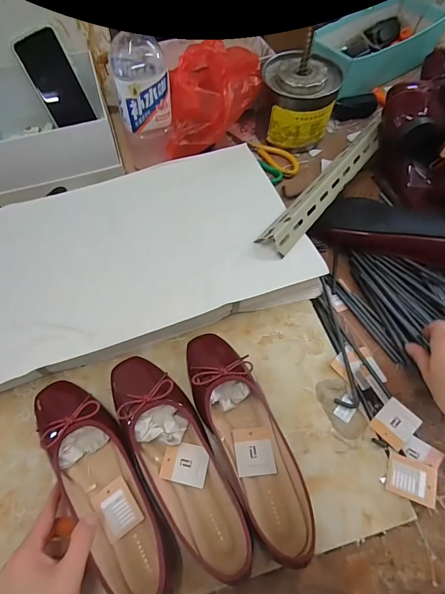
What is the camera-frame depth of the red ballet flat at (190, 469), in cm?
37.2
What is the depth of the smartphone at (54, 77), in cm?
57.9
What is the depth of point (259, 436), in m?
0.360
